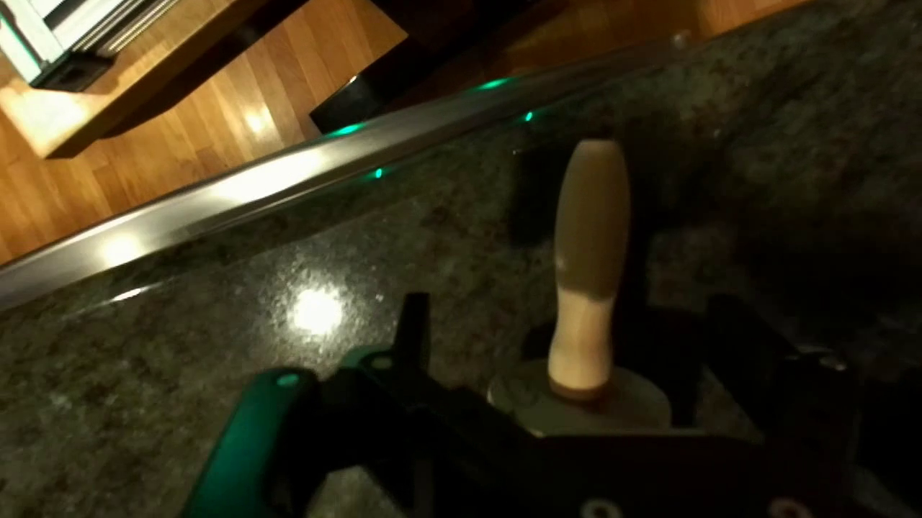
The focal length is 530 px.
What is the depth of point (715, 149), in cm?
19.1
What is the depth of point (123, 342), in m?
0.239
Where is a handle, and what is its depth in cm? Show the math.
Position in the image: (593, 207)
Opposite edges: (574, 398), (600, 140)
Size in pixels = √((600 - 574)² + (398 - 140)²) = 259 px
Physical size ≈ 8.6 cm
Depth = focal length × physical size / size in pixels = 530 × 8.6 / 259 = 17.6 cm
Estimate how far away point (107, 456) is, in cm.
25.5
